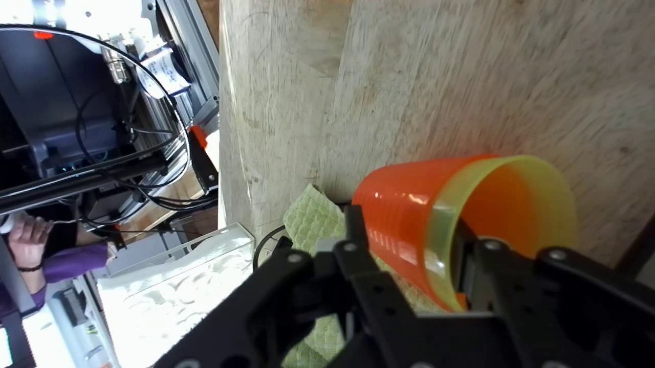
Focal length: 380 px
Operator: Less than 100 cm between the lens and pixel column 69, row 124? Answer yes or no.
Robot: Yes
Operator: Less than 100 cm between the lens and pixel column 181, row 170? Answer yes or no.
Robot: Yes
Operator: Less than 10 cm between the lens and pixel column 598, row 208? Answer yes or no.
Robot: No
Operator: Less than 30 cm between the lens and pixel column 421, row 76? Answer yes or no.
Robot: Yes
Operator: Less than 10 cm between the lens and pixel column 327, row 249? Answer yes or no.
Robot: No
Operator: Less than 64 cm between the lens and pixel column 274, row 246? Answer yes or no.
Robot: Yes
